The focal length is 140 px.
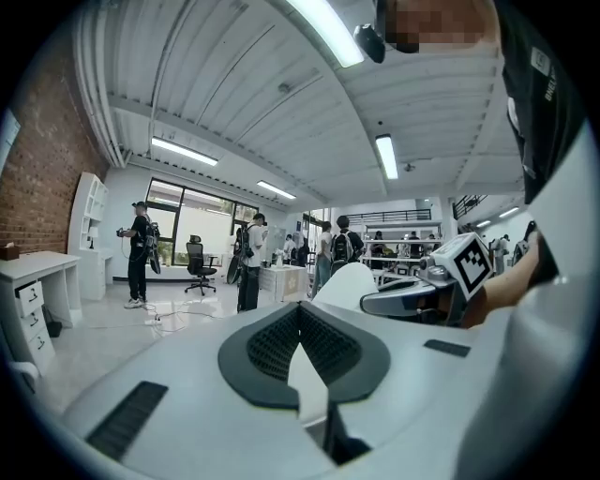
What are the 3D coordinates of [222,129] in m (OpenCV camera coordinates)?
(-1.160, -1.648, 1.722)

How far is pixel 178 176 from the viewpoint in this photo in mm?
2806

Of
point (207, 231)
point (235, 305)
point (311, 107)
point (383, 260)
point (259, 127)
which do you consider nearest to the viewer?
point (311, 107)

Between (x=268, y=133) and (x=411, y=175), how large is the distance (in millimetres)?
2993

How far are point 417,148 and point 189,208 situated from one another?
16.751 ft

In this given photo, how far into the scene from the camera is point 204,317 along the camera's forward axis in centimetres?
163.7

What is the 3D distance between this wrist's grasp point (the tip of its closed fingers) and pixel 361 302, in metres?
0.107

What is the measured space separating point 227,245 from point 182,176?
2180 mm

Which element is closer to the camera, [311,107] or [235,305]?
[311,107]

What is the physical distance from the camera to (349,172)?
2.800 metres

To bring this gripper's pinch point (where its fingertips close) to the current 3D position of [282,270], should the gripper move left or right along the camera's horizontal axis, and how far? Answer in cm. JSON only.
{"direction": "left", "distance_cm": 22.7}

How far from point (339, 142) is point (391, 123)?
810 millimetres

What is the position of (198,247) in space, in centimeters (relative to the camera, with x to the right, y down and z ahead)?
(-220.9, 23.1, 275.9)

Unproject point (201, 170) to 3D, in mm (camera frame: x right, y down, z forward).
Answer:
(-2350, -1616, 2860)

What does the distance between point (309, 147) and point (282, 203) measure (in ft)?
10.399

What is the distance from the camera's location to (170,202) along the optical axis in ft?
9.108

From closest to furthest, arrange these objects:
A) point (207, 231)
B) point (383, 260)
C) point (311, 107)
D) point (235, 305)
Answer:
point (311, 107)
point (235, 305)
point (383, 260)
point (207, 231)

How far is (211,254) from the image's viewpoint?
3623 millimetres

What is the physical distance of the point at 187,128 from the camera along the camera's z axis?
1428 mm

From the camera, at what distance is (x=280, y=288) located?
1887 mm

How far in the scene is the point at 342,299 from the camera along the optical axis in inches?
7.52

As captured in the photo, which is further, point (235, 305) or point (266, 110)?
point (235, 305)

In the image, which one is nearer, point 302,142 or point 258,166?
point 302,142

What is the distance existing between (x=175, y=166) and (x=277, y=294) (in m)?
3.675

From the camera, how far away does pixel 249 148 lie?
2.207 m

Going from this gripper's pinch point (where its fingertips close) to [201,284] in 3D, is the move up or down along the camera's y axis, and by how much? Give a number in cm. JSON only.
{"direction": "down", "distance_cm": 93.5}

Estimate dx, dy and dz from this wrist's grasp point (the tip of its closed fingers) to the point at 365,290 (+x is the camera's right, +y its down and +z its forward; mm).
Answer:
(91, 25, 80)
